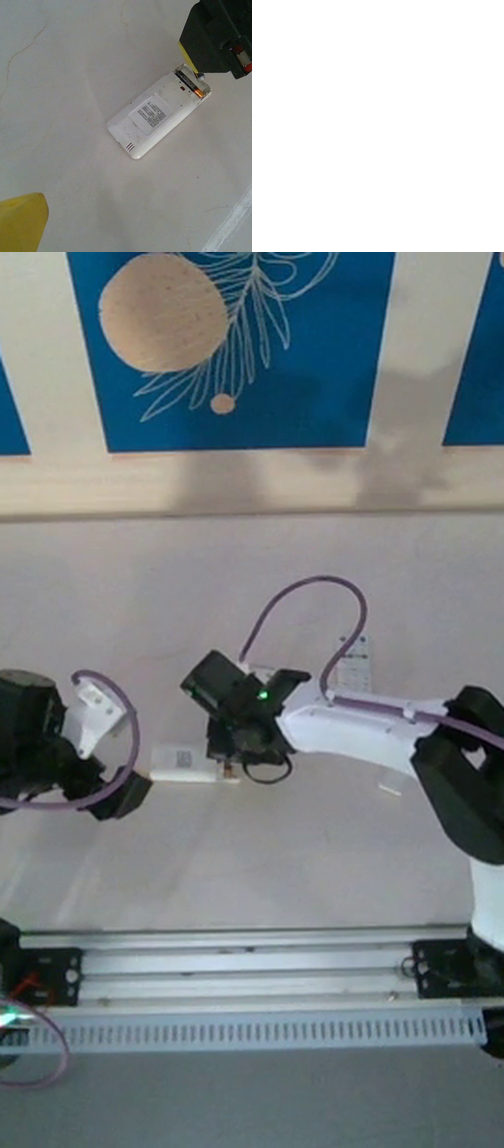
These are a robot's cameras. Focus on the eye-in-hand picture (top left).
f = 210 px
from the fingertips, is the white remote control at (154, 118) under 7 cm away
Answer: No.
